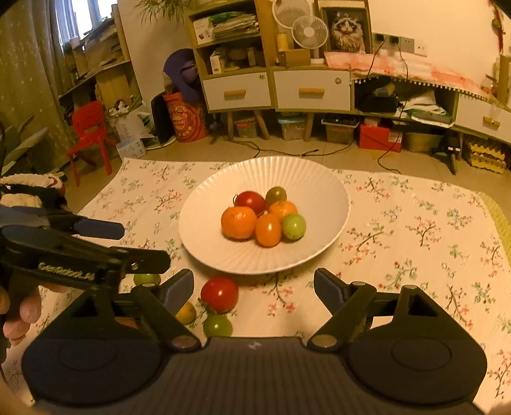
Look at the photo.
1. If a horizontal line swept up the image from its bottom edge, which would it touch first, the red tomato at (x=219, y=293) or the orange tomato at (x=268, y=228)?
the red tomato
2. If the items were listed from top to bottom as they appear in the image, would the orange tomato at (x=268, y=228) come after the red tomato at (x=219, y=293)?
no
